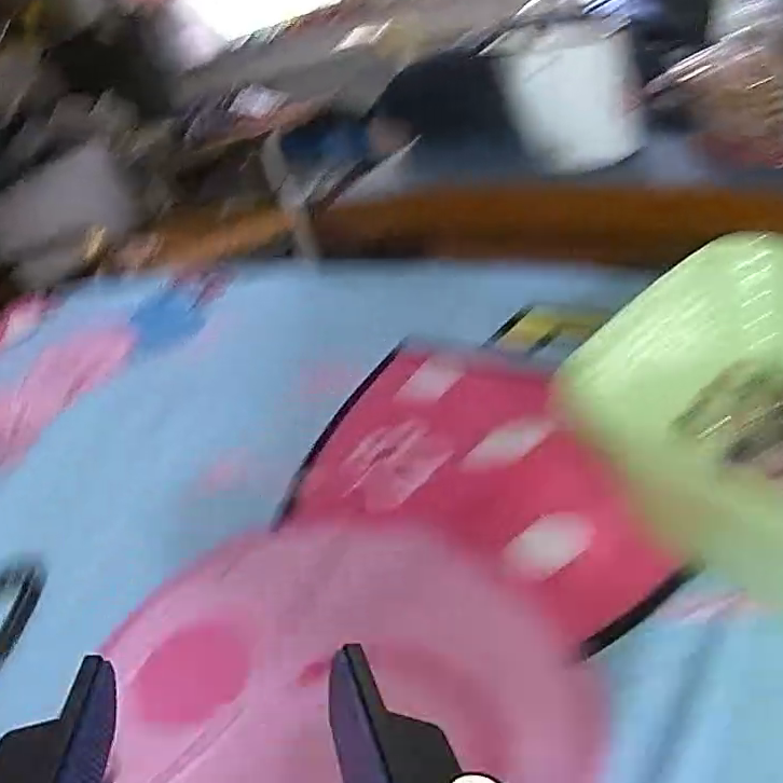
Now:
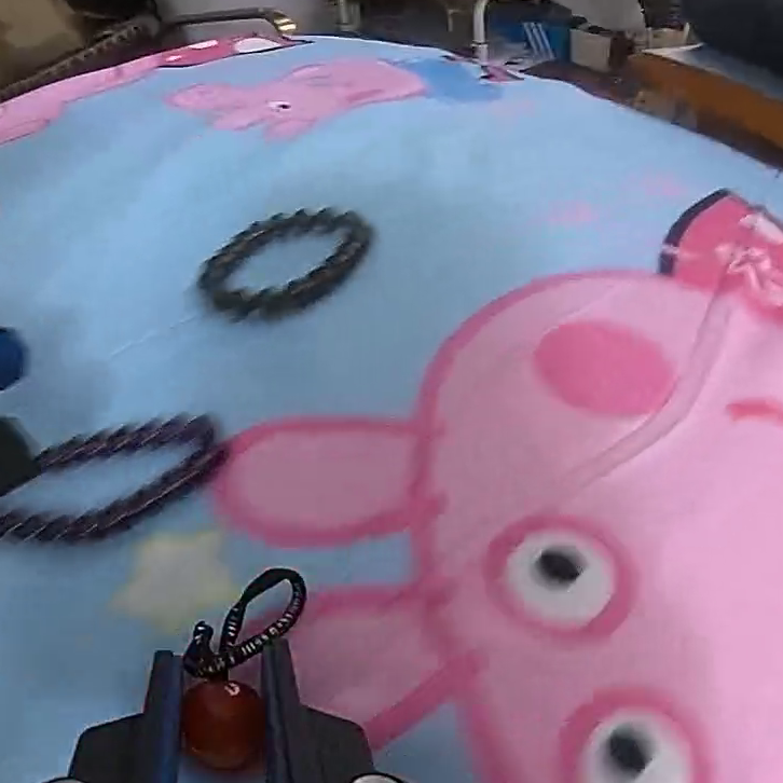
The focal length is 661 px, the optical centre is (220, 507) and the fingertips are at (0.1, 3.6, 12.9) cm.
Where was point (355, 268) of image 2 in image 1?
[28, 617]
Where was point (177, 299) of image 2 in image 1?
out of view
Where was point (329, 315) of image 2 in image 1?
[2, 677]
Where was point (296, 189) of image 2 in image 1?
out of view
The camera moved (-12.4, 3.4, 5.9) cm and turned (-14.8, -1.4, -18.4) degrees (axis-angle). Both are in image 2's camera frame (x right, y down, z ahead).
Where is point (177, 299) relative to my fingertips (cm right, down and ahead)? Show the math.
Same point in image 1: out of view, so can't triangulate
Depth by eye ≈ 22.0 cm
Right of the camera ≈ -1.5 cm
Down from the camera ≈ -7.2 cm
Offset = (right, down, depth) − fingertips = (-1.5, -7.2, 22.0) − (0.1, 3.6, 12.9) = (-1.6, -10.8, 9.1) cm
Between the fingers? no
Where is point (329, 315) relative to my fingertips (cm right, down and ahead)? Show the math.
Same point in image 1: (2, 677)
Lens distortion: too large to triangulate
Depth by eye ≈ 20.0 cm
Right of the camera ≈ 3.4 cm
Down from the camera ≈ -6.1 cm
Offset = (right, down, depth) − fingertips = (3.4, -6.1, 20.0) − (0.1, 3.6, 12.9) = (3.3, -9.7, 7.1) cm
Between the fingers? no
